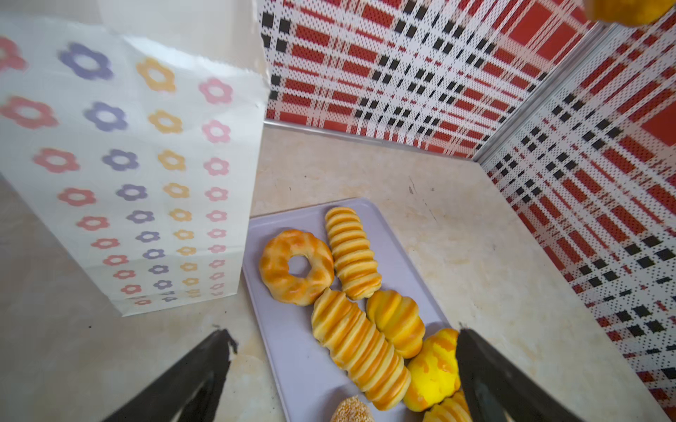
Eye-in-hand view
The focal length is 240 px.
Operator: Which image direction, left or right, takes a centred tool toward the white paper bag near 127,164?
Robot: left
Operator: To hold on to the part of the white paper bag near 127,164 with a single half-width crop, which side should I cut away, right or left?
Robot: right
